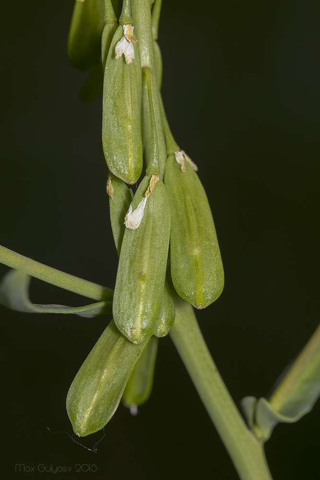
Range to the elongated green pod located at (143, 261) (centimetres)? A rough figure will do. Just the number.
6
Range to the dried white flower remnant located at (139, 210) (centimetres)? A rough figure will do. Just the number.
6
